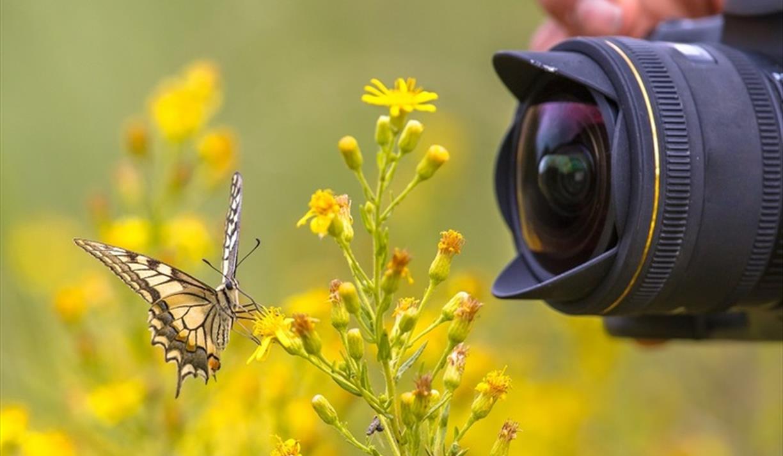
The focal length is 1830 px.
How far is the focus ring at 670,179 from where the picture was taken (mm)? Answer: Around 521 mm.
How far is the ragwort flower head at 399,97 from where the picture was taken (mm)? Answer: Around 496 mm.
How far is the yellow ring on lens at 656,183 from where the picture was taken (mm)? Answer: Around 519 mm.
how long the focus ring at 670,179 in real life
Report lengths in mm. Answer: Around 70 mm.
